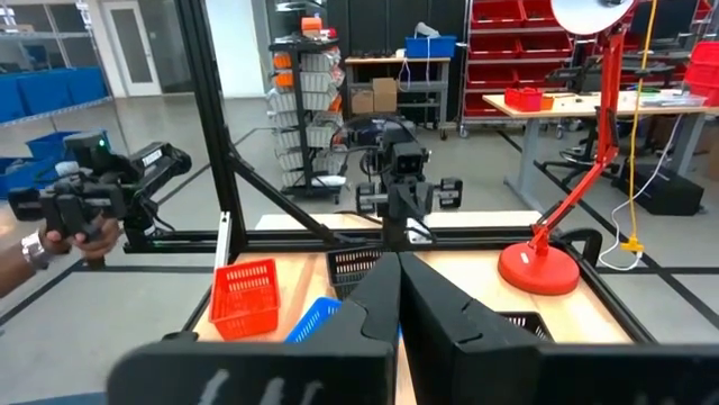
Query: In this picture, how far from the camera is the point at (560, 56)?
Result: 3.41 meters
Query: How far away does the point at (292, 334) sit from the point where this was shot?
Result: 0.53 meters
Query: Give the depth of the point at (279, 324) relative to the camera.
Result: 0.62 meters
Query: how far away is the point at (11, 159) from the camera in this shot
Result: 2.69 meters
